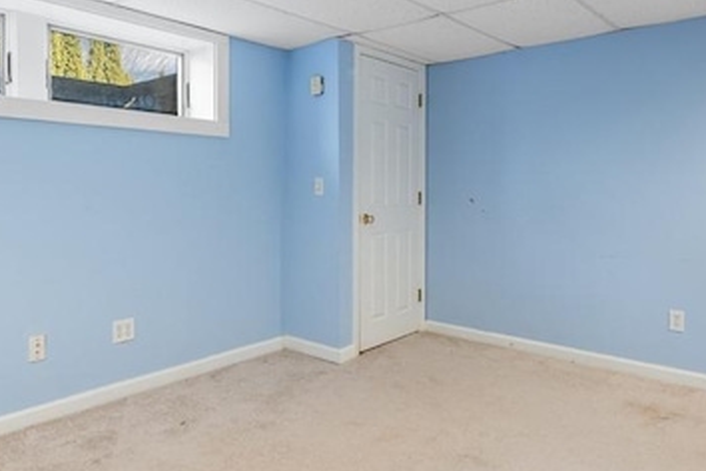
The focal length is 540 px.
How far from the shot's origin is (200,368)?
136 inches

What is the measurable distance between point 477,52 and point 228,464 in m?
3.08

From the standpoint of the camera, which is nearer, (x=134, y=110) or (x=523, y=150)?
(x=134, y=110)

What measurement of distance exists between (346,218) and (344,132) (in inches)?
22.9

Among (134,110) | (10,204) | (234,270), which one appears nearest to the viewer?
(10,204)

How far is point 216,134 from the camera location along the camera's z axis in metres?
3.36

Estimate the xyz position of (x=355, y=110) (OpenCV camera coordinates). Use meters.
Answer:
(0.02, -0.88, 3.66)

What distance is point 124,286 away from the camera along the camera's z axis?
304cm

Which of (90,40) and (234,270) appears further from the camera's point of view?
(234,270)

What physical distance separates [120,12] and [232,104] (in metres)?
0.89

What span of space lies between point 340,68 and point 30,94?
1824mm

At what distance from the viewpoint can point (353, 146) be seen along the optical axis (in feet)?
12.0

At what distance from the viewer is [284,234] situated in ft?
12.8

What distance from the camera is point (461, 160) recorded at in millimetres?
4149

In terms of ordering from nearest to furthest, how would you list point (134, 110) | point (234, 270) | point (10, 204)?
point (10, 204), point (134, 110), point (234, 270)

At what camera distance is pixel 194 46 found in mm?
3352

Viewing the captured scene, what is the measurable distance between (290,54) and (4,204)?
2084 mm

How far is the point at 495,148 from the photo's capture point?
13.0 feet

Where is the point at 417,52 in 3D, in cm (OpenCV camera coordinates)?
(48, -137, 386)

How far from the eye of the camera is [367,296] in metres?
3.92

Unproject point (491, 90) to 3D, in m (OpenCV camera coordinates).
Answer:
(1.04, -1.10, 3.94)

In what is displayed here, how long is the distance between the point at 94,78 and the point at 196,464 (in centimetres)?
210

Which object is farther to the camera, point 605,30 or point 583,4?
point 605,30
